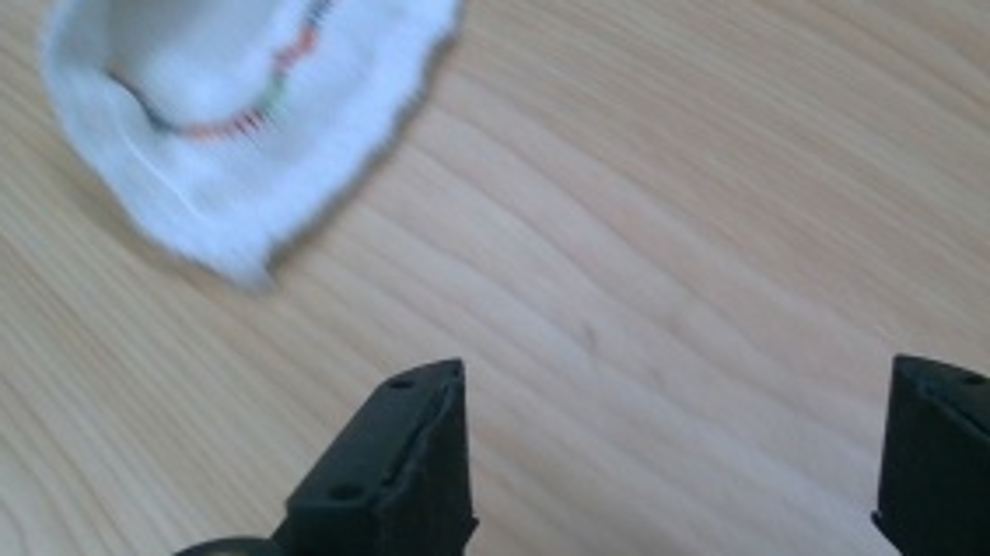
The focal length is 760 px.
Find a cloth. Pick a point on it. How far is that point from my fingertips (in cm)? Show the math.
Where the fingertips would meet: at (671, 400), depth: about 11.2 cm
Cloth: at (246, 85), depth: about 18.6 cm
Ahead = object depth - fingertip depth = 18.6 - 11.2 = 7.4 cm
Right of the fingertips: about -9.8 cm
Down from the fingertips: about -7.3 cm
Distance = sqrt(ahead^2 + right^2 + down^2) = sqrt(7.4^2 + (-9.8)^2 + (-7.3)^2) = 14.3 cm
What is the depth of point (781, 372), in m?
0.155
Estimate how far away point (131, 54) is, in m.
0.185
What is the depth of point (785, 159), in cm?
18.3
